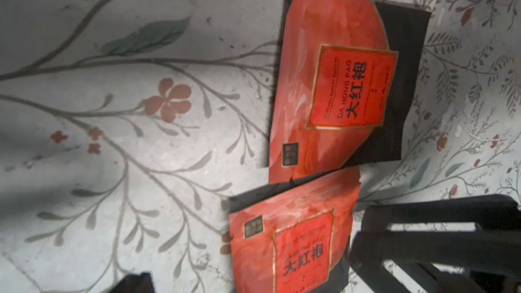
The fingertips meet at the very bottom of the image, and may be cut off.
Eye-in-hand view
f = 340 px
Measured left/right from the fingertips, the end red tea bag near (x=352, y=43) sits 1.1 in right.
In the pointing direction, the distance still to close between the jaws and the end red tea bag near (x=352, y=43) is 3.3 in.
Looking through the wrist camera, the vertical separation between the gripper's forward line and the end red tea bag near (x=352, y=43) is 1.6 in up.
